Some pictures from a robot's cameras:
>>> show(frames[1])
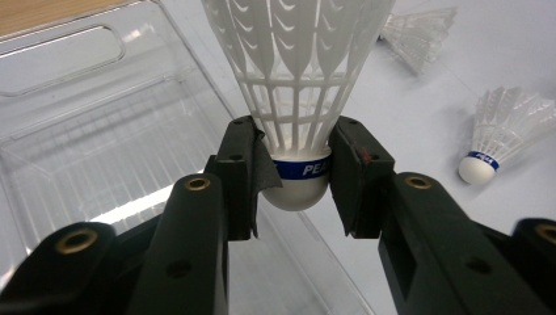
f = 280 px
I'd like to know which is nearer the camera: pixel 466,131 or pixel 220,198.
pixel 220,198
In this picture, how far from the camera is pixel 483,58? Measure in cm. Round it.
approx. 31 cm
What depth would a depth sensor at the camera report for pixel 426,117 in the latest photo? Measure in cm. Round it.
approx. 27 cm
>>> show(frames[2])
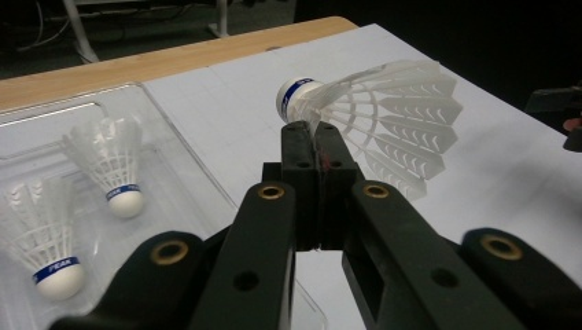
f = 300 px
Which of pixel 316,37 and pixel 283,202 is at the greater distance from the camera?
pixel 316,37
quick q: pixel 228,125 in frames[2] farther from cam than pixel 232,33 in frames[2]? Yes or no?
no
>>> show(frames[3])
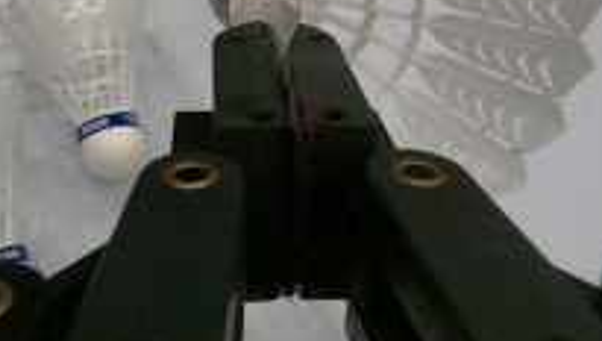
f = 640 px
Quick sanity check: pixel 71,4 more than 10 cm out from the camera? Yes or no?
yes
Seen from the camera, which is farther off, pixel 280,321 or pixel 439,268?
pixel 280,321
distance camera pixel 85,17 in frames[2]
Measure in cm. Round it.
approx. 161 cm
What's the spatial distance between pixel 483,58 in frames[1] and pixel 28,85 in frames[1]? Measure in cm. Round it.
approx. 45 cm
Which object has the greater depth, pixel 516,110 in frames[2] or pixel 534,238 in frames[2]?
pixel 516,110 in frames[2]
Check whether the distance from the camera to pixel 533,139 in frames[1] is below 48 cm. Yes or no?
yes
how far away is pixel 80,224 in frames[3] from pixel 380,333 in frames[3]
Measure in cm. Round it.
approx. 19 cm
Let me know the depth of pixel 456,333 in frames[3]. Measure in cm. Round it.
approx. 6 cm
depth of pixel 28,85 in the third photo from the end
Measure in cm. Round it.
approx. 24 cm
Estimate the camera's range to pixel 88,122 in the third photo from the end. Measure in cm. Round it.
approx. 23 cm
